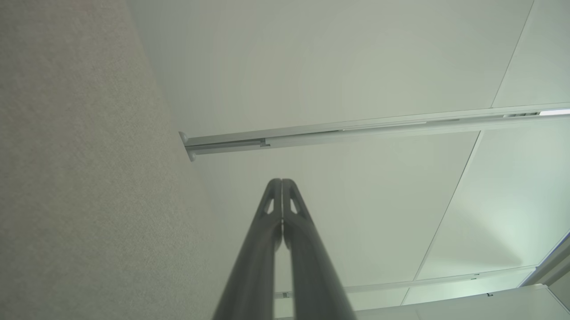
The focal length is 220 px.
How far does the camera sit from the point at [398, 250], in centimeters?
That's 109.4 centimeters.
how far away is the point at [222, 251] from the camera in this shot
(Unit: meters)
The depth is 0.528 meters.
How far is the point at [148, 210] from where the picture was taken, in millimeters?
The point at [148, 210] sits about 249 millimeters away.
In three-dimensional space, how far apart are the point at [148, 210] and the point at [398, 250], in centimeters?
117.5 centimeters
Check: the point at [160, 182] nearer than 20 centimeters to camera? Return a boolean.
false
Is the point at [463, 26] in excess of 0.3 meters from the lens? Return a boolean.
true
